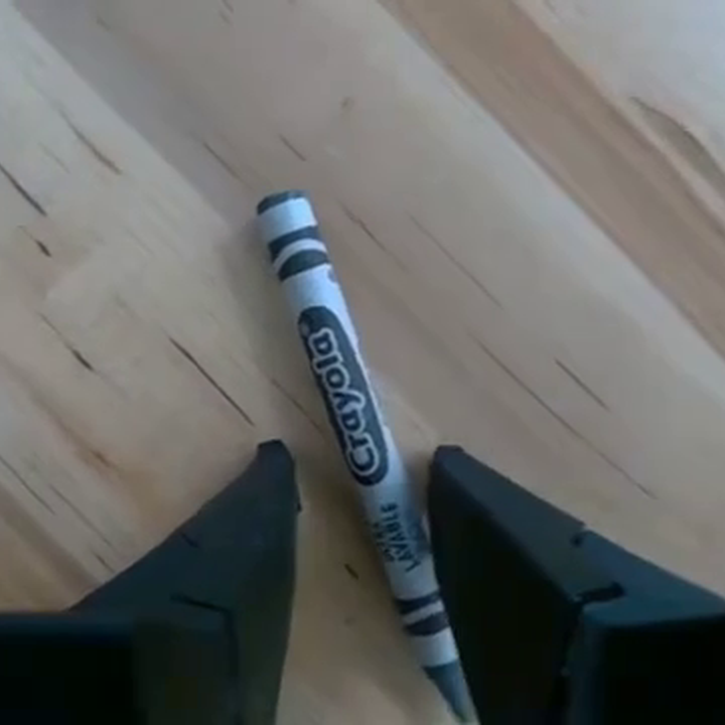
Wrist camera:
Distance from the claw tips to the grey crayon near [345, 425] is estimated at 11 millimeters.
